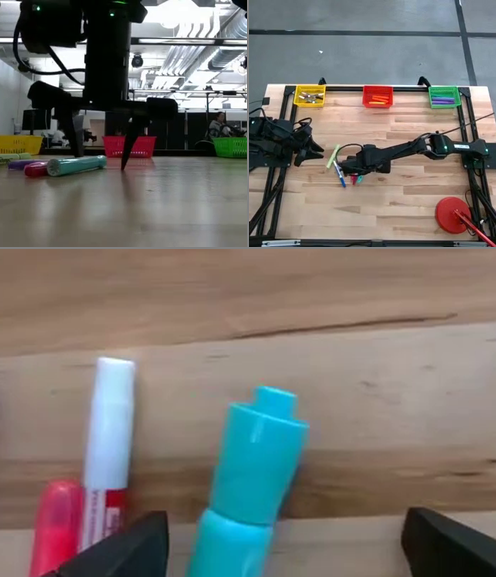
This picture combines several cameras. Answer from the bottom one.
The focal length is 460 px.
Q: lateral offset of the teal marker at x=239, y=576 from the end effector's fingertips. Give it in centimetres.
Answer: Left 1.3 centimetres.
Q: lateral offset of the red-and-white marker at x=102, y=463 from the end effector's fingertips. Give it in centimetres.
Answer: Left 4.5 centimetres.
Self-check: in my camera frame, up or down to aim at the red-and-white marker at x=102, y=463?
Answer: Up.
